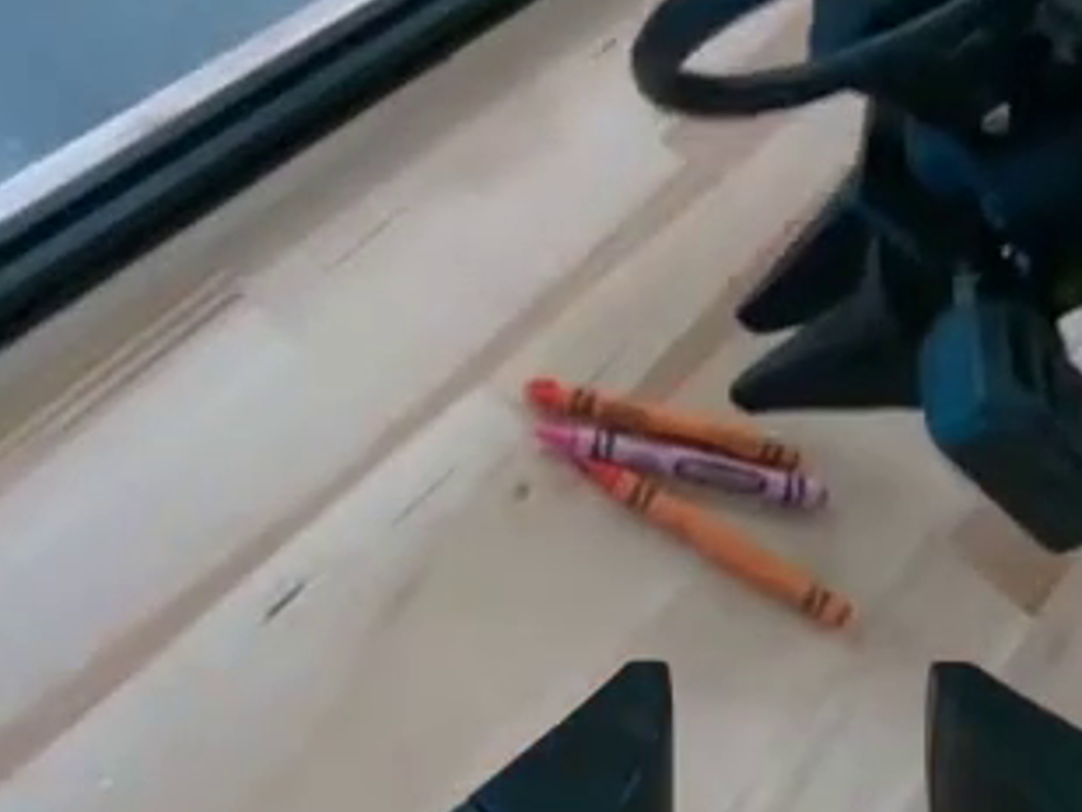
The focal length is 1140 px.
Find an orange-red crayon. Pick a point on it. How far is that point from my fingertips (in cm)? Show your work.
Where the fingertips would meet: at (812, 722), depth ≈ 11.0 cm
Orange-red crayon: at (719, 544), depth ≈ 34.2 cm
Ahead = object depth - fingertip depth = 34.2 - 11.0 = 23.2 cm
Right of the fingertips ≈ -0.6 cm
Down from the fingertips ≈ -1.3 cm
Straight-line distance = √(ahead² + right² + down²) = √(23.2² + (-0.6)² + (-1.3)²) = 23.2 cm
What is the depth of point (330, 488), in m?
0.32
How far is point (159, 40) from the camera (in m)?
1.39
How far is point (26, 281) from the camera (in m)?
0.31
